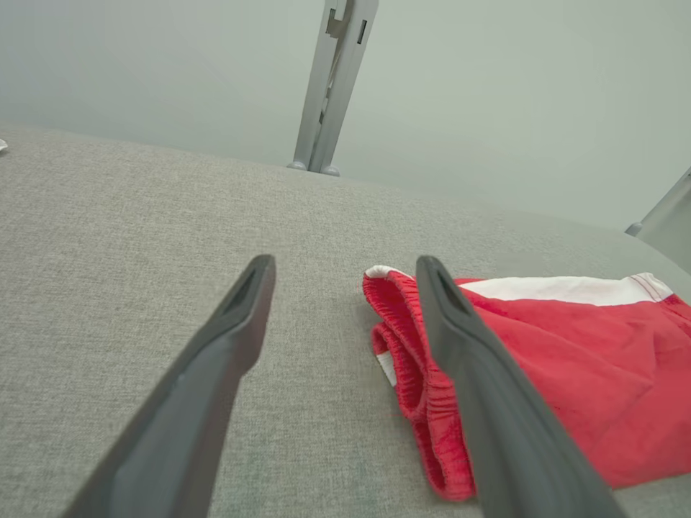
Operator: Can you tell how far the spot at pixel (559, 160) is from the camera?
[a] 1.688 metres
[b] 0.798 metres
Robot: [b] 0.798 metres
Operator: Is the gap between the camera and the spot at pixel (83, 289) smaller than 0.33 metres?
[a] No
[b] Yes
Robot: [b] Yes
